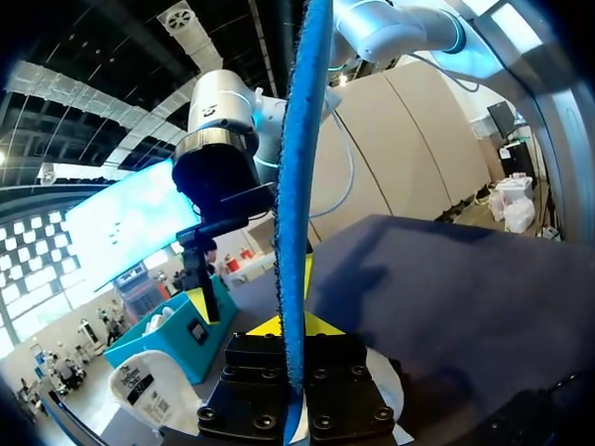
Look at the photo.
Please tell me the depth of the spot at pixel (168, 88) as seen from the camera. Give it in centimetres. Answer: It's about 373.4 cm away.
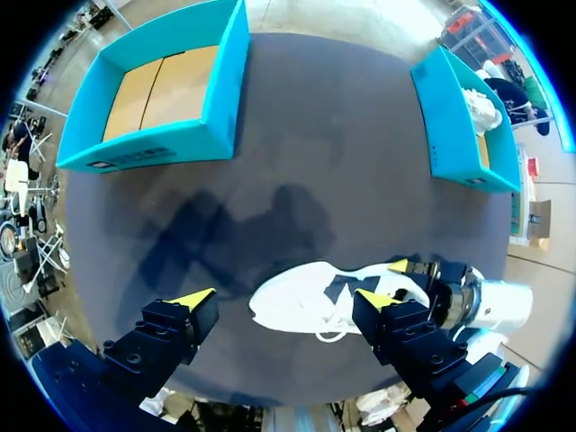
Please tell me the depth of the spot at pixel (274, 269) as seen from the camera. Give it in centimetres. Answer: It's about 31.5 cm away.
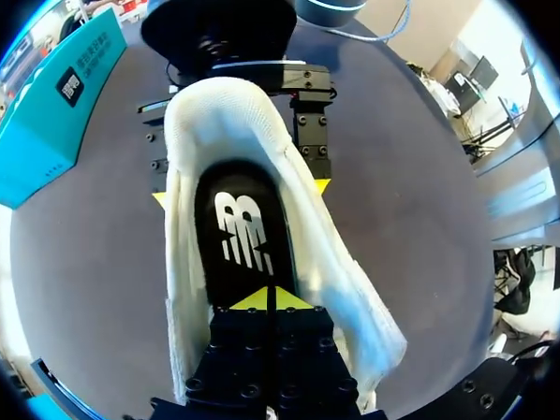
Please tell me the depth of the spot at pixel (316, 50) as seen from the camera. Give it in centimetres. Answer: It's about 25.0 cm away.
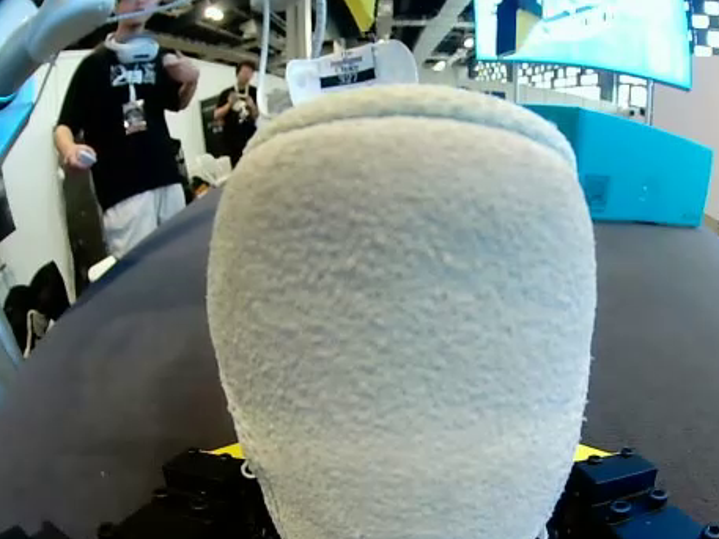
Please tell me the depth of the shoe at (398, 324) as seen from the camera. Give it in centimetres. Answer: It's about 4.6 cm away.
